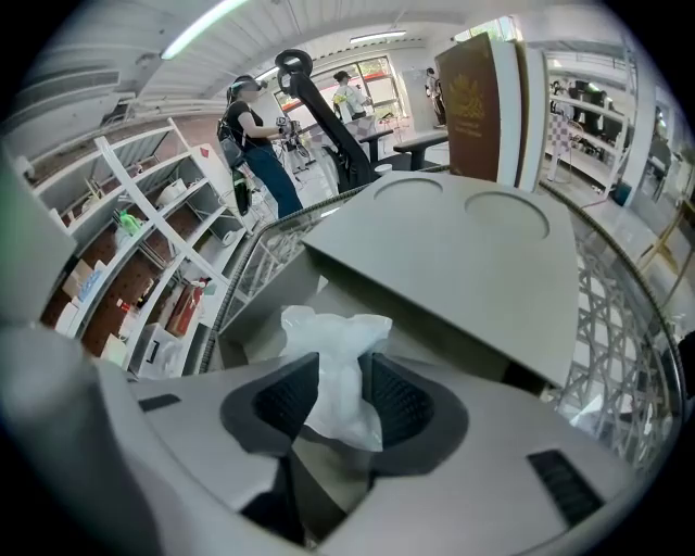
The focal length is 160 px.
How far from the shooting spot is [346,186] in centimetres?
77.7

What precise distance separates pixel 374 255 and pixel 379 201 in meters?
0.089

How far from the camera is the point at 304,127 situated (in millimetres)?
4160

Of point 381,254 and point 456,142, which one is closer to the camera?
point 381,254

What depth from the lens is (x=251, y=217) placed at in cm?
238.1

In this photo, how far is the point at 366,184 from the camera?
66.7 centimetres

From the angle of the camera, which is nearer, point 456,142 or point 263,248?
point 456,142

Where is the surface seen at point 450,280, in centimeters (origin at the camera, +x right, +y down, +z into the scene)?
(6.4, 0.3, 9.0)

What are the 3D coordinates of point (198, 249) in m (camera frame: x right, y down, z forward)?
(-2.059, -0.362, 1.836)

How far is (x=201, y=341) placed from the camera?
49.26 inches

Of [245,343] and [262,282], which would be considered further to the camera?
[262,282]

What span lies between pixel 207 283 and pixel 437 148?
3914mm

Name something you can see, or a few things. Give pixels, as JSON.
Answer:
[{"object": "crumpled white wad", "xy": [329, 353]}]

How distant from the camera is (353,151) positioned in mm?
571

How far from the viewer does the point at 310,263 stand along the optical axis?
0.190 meters

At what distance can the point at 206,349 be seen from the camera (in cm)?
18.8

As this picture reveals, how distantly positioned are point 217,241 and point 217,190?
2.773 ft

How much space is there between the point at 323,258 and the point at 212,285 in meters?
1.684
